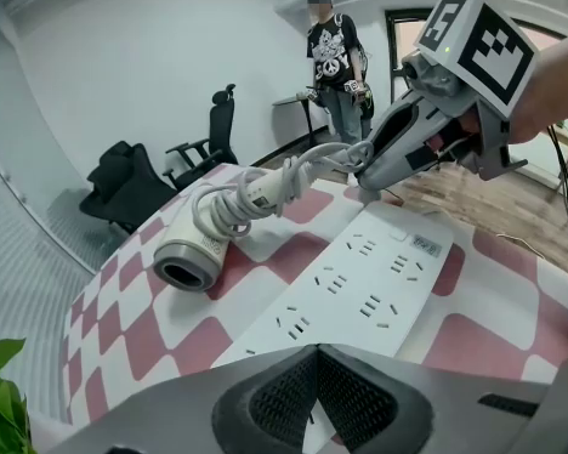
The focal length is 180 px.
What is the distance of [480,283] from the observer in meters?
0.104

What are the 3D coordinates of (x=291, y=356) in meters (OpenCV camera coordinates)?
(0.002, 0.068, 0.082)

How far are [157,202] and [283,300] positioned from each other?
1.227 m

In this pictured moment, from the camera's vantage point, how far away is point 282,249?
0.690 ft

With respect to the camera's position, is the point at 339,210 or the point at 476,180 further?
the point at 476,180

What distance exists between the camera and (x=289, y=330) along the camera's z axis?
0.371 ft

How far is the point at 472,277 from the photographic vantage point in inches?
4.39

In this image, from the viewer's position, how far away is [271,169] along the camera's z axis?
8.152ft

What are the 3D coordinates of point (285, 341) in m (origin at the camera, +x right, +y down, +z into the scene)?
(-0.001, 0.083, 0.116)

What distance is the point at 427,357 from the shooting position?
0.279 feet

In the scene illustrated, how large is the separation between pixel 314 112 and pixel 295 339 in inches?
133.92

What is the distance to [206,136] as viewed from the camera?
1.969 metres

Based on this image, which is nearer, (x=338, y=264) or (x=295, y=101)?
(x=338, y=264)

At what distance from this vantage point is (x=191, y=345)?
0.154m

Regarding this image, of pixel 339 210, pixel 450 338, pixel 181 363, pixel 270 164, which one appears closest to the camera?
pixel 450 338

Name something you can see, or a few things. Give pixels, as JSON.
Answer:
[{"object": "person", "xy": [333, 56]}]

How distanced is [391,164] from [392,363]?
0.153 m

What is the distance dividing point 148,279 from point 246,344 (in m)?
0.230
